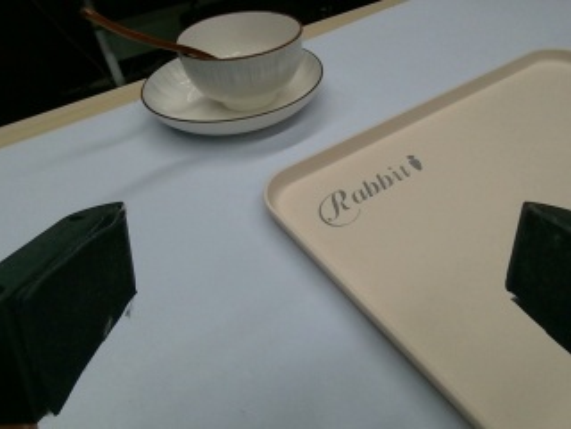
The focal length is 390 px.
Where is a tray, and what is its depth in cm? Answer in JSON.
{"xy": [397, 206], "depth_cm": 27.6}
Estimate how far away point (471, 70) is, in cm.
42.2
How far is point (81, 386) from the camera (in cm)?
20.2
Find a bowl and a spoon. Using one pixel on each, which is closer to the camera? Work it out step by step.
Bowl: at (252, 40), depth ≈ 39.5 cm
Spoon: at (138, 34), depth ≈ 28.9 cm
Comparison: 28.9 < 39.5
Closer: spoon
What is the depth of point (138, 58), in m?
1.634
